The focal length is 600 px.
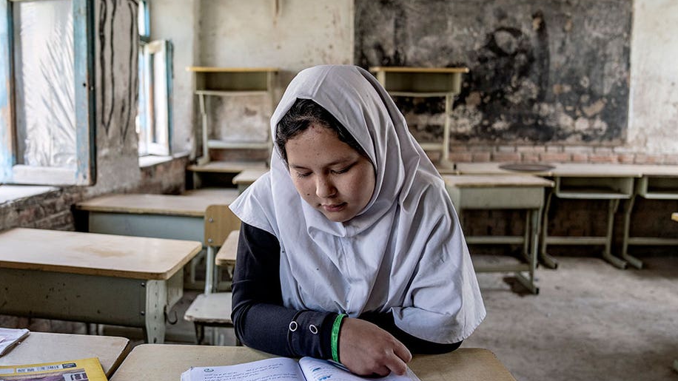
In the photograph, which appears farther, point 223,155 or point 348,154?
point 223,155

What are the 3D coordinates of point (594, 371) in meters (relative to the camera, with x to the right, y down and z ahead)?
(1.23, 0.88, 2.96)

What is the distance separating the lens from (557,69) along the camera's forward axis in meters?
5.39

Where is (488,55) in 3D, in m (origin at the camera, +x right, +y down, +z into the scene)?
(1.33, -1.20, 5.36)

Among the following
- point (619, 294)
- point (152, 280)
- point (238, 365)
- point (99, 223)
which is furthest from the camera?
point (619, 294)

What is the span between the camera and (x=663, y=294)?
430cm

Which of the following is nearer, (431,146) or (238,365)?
(238,365)

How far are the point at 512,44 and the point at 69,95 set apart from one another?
383 centimetres

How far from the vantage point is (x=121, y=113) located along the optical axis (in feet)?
11.5

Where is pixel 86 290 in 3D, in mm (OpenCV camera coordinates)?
(-867, 343, 2006)

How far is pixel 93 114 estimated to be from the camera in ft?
10.2

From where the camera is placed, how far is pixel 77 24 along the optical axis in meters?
2.96

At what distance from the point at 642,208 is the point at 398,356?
5.24m

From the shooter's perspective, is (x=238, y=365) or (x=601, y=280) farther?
(x=601, y=280)

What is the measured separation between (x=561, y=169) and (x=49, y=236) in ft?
13.2

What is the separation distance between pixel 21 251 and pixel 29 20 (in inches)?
56.8

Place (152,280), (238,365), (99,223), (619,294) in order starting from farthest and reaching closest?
(619,294) > (99,223) > (152,280) > (238,365)

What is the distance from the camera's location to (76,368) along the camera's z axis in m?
1.04

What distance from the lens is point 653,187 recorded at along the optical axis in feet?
17.5

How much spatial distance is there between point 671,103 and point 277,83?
3.54m

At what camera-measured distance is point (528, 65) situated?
17.7 feet

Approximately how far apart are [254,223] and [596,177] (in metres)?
4.66

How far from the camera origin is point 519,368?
9.76 feet
